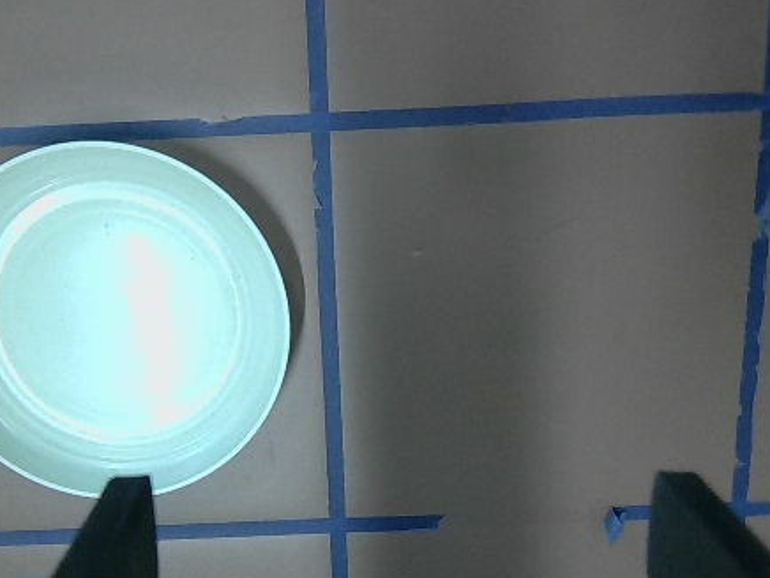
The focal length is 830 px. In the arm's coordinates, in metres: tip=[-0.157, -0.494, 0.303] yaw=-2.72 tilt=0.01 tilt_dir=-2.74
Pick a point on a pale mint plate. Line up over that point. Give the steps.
Pale mint plate: at (105, 301)
Spot straight below the gripper: (368, 256)
Error right in the image ≈ -0.145 m
Error up in the image ≈ -0.021 m
Image right, in the arm's axes = (cos(yaw), sin(yaw)) = (cos(-2.72), sin(-2.72)) = (-0.912, -0.409)
Image up, in the arm's axes = (-sin(yaw), cos(yaw)) = (0.409, -0.912)
Move = error right × image right + error up × image up = -0.145 × (-0.912, -0.409) + (-0.021) × (0.409, -0.912) = (0.124, 0.078) m
Target = tip + move = (-0.157, -0.494) + (0.124, 0.078) = (-0.033, -0.416) m
Length of the move = √(0.124² + 0.078²) = 0.146 m
Lined up before moving (within 0.02 m)? 0.146 ≥ 0.02, so no
